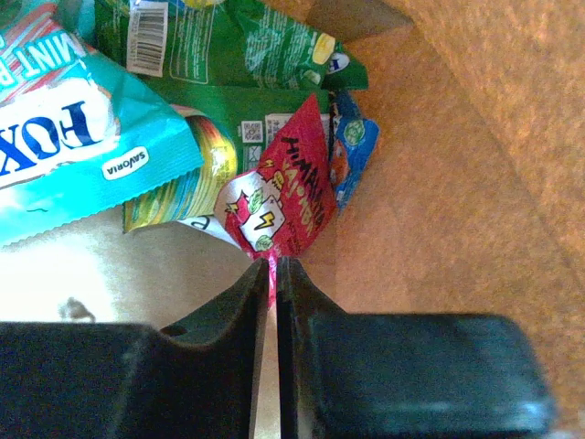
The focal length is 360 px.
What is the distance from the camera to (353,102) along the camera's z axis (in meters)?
0.253

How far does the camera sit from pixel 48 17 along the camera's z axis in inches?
5.69

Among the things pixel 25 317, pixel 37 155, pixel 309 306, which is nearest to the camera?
pixel 309 306

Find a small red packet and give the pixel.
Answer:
[283, 197]

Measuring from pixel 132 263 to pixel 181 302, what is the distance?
37 millimetres

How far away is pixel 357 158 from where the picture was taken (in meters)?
0.221

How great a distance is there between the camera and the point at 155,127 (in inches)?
6.47

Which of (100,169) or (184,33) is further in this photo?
(184,33)

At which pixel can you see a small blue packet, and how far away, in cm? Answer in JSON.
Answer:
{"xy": [354, 146], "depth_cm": 22.0}

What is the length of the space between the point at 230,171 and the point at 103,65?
79 mm

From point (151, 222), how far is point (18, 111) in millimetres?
77

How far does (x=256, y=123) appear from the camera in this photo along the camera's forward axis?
8.27 inches

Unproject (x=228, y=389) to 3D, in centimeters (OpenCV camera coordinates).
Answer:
(-1.3, 3.2, 6.9)

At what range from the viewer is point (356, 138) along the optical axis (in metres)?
0.218

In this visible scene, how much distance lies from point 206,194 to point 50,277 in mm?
93

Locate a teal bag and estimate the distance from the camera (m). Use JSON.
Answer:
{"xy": [64, 155], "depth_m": 0.157}

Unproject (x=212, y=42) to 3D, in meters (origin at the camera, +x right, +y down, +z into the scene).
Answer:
(-0.047, -0.105, 0.208)

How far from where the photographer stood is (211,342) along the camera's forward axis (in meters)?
0.056

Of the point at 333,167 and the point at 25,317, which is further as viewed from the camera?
the point at 333,167

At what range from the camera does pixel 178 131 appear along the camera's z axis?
16.8 cm
